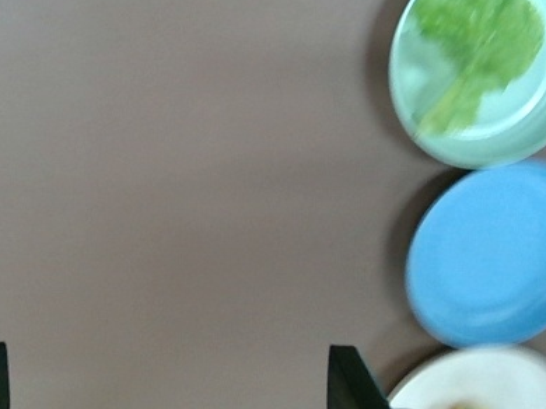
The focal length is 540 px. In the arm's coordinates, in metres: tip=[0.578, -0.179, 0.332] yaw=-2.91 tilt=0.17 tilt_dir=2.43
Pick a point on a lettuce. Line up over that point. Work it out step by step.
Lettuce: pixel (472, 10)
Going straight down, the gripper lands at: (152, 155)
Offset right in the picture ≈ 0.281 m
Offset up in the picture ≈ 0.125 m
Picture right, in the arm's axes = (cos(yaw), sin(yaw)) = (cos(-2.91), sin(-2.91)) = (-0.973, -0.230)
Picture up, in the arm's axes = (-sin(yaw), cos(yaw)) = (0.230, -0.973)
Move = offset right · picture right + offset up · picture up = 0.281 · (-0.973, -0.230) + 0.125 · (0.230, -0.973) = (-0.245, -0.186) m
New position = tip + move = (0.578, -0.179) + (-0.245, -0.186) = (0.333, -0.365) m
Distance to move = √((-0.245)² + (-0.186)²) = 0.308 m
Already lined up (within 0.02 m)? 0.308 ≥ 0.02, so no
